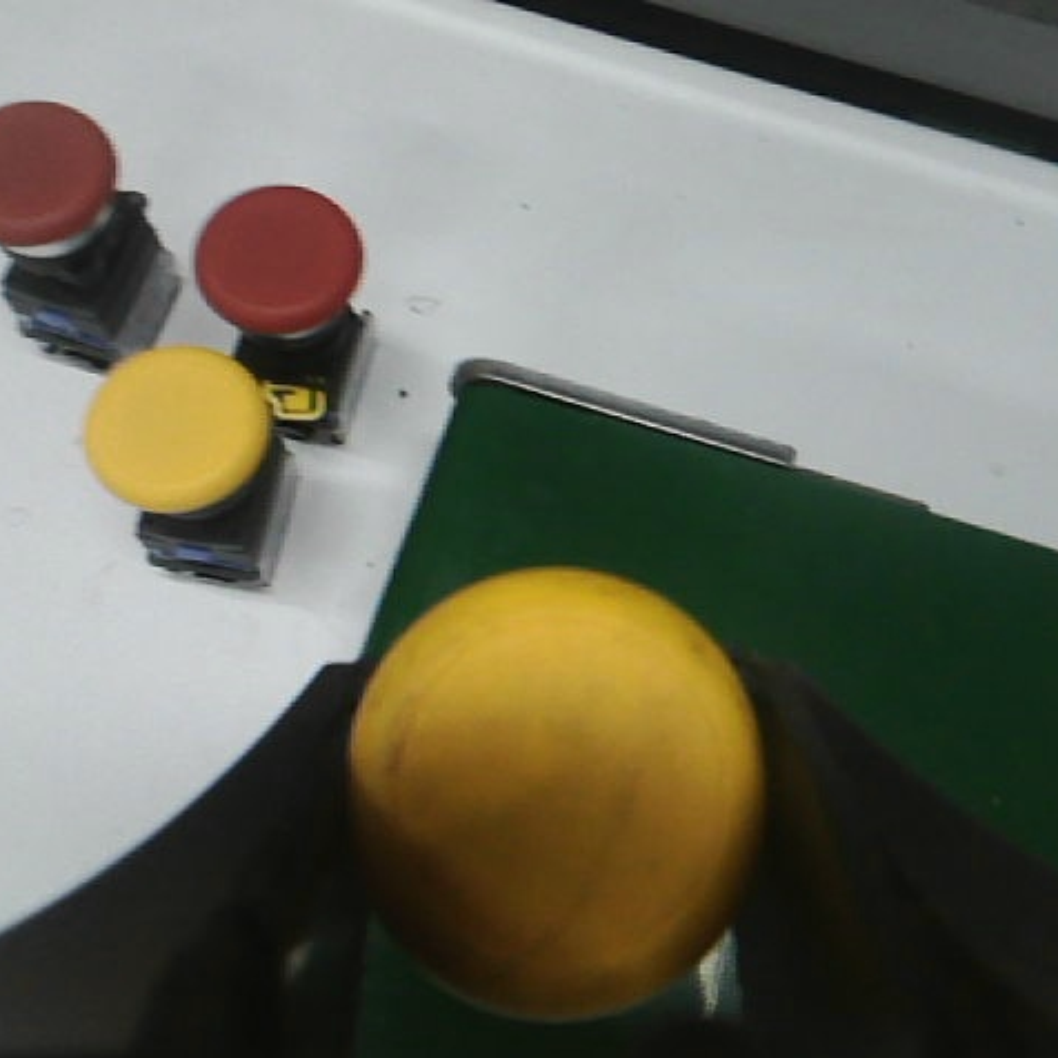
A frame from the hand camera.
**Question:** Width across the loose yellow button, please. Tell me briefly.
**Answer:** About 3.7 cm across.

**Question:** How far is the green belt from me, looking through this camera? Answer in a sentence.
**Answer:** The depth is 23.9 cm.

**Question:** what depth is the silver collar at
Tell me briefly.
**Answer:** About 26.2 cm.

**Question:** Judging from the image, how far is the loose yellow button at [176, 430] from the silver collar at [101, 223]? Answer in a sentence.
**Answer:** It's about 6.4 cm.

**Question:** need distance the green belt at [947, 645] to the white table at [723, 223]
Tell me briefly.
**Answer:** 16.7 cm

